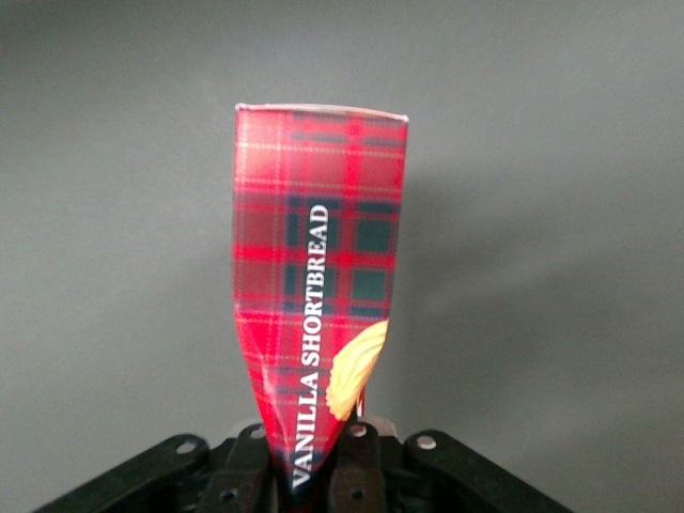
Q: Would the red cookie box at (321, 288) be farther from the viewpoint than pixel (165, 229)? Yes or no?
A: No
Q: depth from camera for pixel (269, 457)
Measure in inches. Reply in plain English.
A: 4.1 in or so.
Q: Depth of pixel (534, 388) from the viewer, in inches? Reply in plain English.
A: 13.1 in or so.
